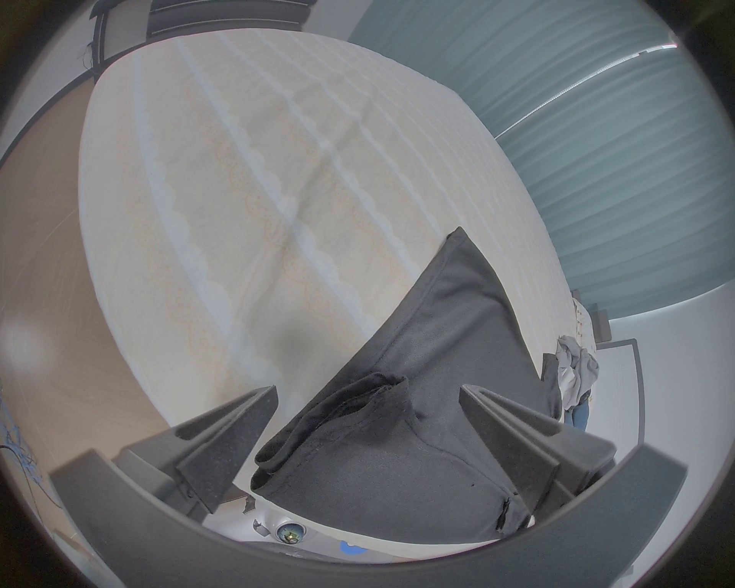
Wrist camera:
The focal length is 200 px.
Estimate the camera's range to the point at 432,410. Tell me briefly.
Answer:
That's 158 millimeters.
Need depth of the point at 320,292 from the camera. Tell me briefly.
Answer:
Somewhere near 138 millimeters.
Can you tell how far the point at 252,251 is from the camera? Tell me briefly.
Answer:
Roughly 120 millimeters.
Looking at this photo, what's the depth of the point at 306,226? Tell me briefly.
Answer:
Approximately 143 millimeters.
